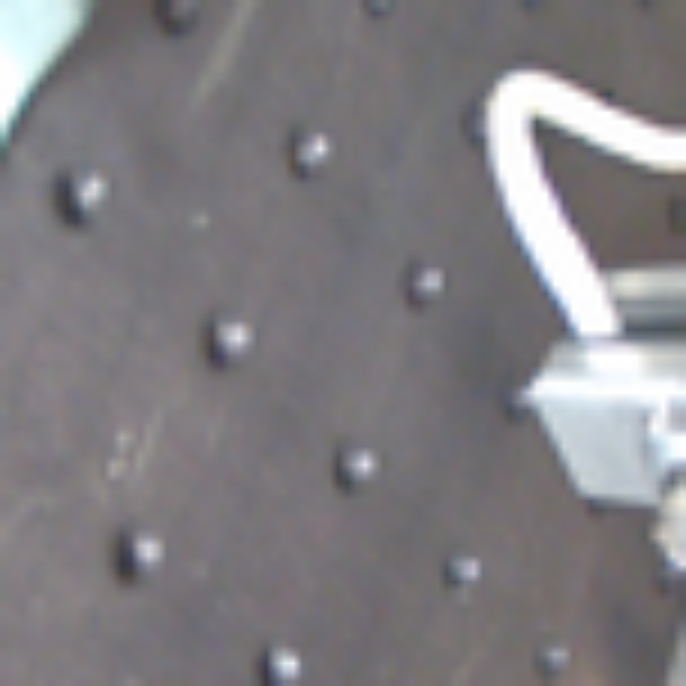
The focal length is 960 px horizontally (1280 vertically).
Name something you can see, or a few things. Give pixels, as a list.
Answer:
- cable (519,121)

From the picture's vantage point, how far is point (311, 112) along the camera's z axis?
13.7 cm

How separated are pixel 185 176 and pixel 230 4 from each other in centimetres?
2.0

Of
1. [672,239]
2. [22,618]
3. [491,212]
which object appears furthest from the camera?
[672,239]

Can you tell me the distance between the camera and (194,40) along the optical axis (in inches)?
4.99

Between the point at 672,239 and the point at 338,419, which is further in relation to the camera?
the point at 672,239

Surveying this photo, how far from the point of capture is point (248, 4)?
0.132m

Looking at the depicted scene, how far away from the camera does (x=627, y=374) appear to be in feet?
0.403

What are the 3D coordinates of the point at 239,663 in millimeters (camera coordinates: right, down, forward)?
(-14, 32, 126)

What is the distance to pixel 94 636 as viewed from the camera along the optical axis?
11.5 cm

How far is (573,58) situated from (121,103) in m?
0.087

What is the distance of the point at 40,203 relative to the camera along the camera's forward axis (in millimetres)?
114

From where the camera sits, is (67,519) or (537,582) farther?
(537,582)

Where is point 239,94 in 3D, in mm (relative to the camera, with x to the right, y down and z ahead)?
(-14, -26, 130)

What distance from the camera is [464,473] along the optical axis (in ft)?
0.492

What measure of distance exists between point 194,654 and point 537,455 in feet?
0.216

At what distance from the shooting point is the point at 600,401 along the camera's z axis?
126mm

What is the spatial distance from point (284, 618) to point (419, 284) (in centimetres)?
4.6
